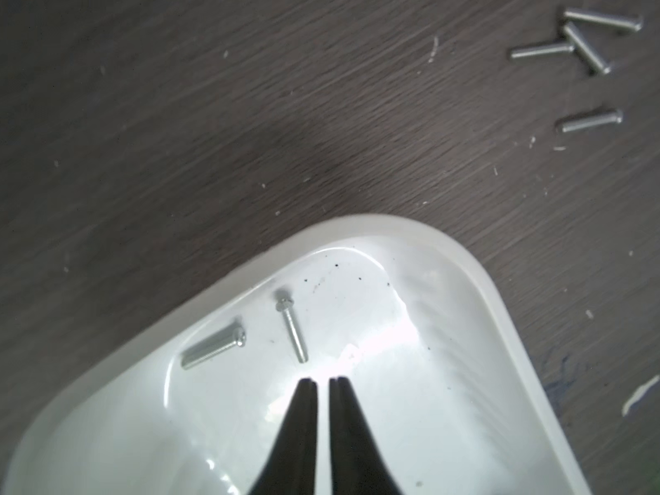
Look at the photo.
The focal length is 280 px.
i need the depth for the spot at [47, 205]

4.7 inches

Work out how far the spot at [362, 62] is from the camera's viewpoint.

5.3 inches

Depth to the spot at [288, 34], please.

5.0 inches

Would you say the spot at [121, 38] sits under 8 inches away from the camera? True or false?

true

